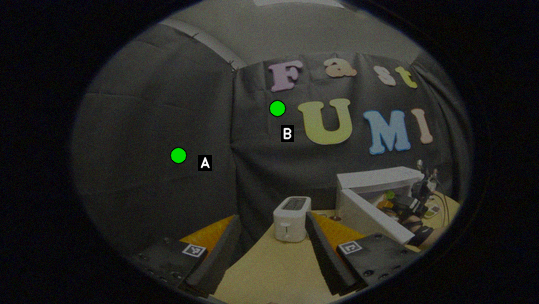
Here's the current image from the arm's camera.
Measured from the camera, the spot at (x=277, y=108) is 36.3 inches away.
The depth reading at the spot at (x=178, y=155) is 21.9 inches.
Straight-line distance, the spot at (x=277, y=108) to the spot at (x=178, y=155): 28.7 inches.
